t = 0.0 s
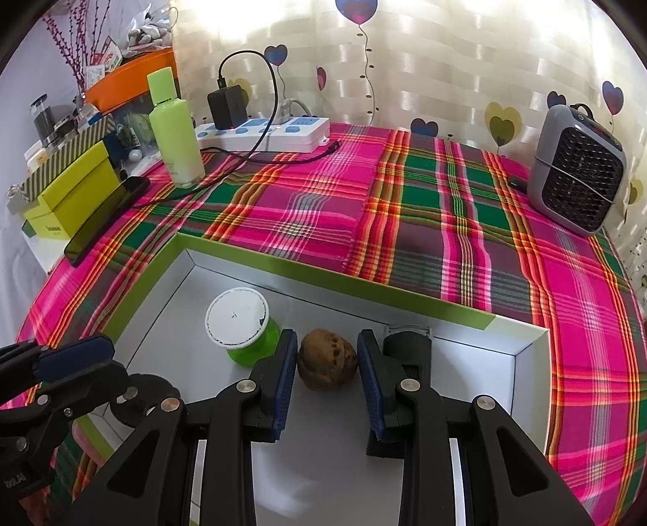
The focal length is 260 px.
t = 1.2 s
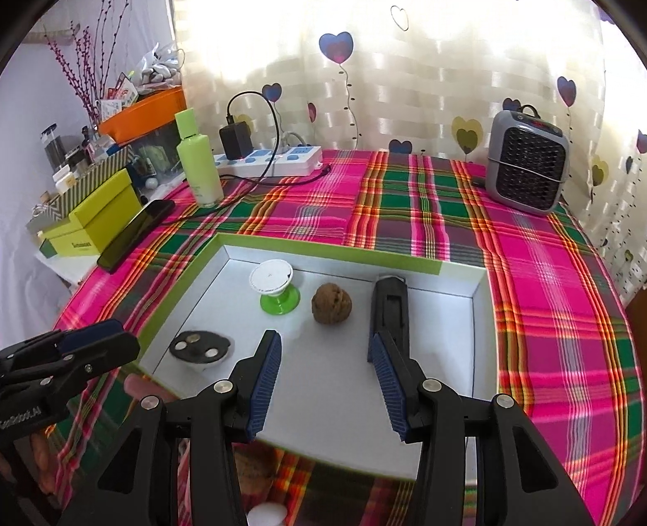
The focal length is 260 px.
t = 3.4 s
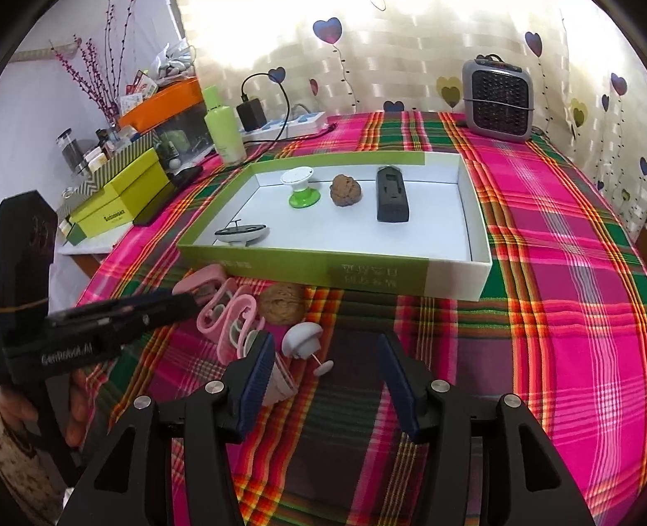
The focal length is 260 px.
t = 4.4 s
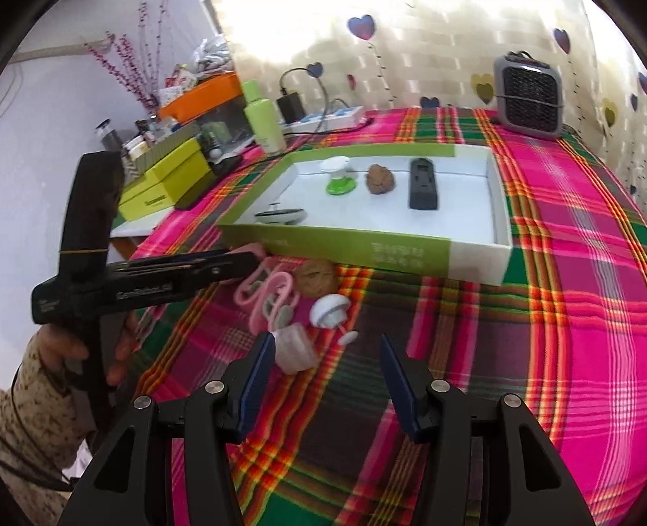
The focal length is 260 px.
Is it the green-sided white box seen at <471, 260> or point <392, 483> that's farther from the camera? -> Of the two, the green-sided white box seen at <471, 260> and point <392, 483>, the farther is the green-sided white box seen at <471, 260>.
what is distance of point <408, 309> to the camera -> The depth at point <408, 309> is 0.150 m.
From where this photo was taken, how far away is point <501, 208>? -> Looking through the camera, point <501, 208> is about 0.143 m away.
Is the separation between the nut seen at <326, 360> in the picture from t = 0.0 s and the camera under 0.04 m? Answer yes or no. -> No
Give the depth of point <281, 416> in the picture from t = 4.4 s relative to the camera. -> The distance from the camera to point <281, 416> in the picture from t = 4.4 s is 0.125 m.
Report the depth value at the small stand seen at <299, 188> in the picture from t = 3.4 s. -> The depth at the small stand seen at <299, 188> in the picture from t = 3.4 s is 0.239 m.
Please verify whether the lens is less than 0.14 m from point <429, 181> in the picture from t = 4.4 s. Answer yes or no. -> No
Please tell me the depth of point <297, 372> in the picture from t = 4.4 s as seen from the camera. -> The distance from the camera to point <297, 372> in the picture from t = 4.4 s comes out to 0.140 m.
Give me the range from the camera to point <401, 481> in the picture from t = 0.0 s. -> From where the picture was taken, point <401, 481> in the picture from t = 0.0 s is about 0.084 m away.
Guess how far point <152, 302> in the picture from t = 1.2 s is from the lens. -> The camera sees point <152, 302> in the picture from t = 1.2 s at a depth of 0.224 m.
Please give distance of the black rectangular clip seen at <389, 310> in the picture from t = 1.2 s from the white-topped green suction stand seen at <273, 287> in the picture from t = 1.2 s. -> Taking depth into account, the black rectangular clip seen at <389, 310> in the picture from t = 1.2 s and the white-topped green suction stand seen at <273, 287> in the picture from t = 1.2 s are 0.081 m apart.
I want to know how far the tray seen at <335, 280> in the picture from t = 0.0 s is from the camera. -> The tray seen at <335, 280> in the picture from t = 0.0 s has a depth from the camera of 0.128 m.
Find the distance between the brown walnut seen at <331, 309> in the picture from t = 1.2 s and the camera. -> The brown walnut seen at <331, 309> in the picture from t = 1.2 s lies at roughly 0.173 m from the camera.
